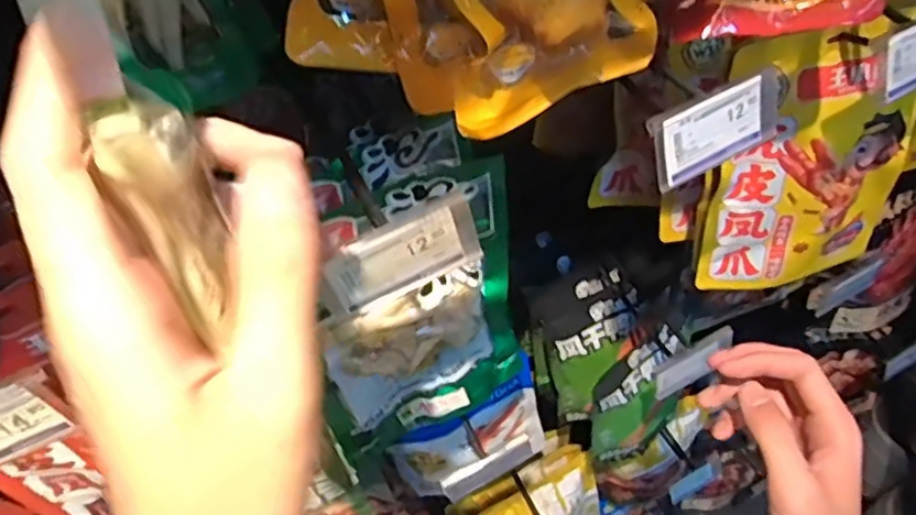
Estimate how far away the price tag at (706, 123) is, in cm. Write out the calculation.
Endpoints: (655, 154), (778, 101)
Actual size ≈ 7.5 cm
Apparent size = √((778 - 655)² + (154 - 101)²) = 134 px
Focal length ≈ 690 px
Distance = focal length × actual size / apparent size = 690 × 7.5 / 134 = 38.6 cm
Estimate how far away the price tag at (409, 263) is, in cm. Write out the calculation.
Endpoints: (320, 294), (474, 221)
Actual size ≈ 8.3 cm
Apparent size = √((474 - 320)² + (294 - 221)²) = 170 px
Distance = focal length × actual size / apparent size = 690 × 8.3 / 170 = 33.7 cm
